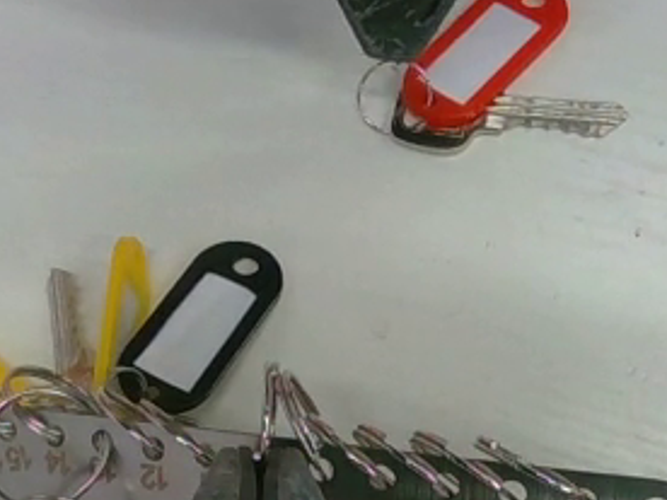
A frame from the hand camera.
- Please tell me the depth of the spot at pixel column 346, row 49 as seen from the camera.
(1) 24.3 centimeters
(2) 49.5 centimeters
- 1
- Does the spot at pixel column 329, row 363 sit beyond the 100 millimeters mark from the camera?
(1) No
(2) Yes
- 2
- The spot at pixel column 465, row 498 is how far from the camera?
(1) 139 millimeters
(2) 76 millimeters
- 1
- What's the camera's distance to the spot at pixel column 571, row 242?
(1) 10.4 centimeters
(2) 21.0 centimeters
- 2
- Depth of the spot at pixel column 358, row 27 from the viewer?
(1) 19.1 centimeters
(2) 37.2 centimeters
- 1
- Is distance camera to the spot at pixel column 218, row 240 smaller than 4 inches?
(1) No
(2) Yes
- 1
